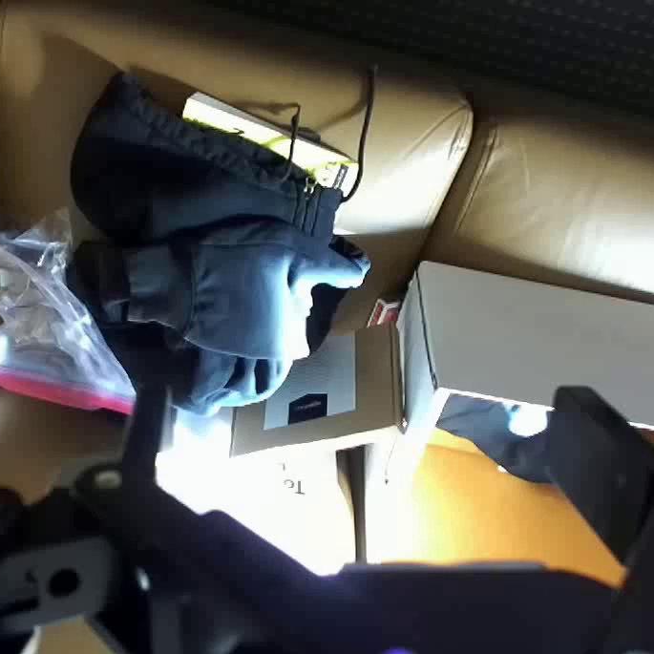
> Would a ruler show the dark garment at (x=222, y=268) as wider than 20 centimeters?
yes
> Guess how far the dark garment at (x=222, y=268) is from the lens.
around 75 centimeters
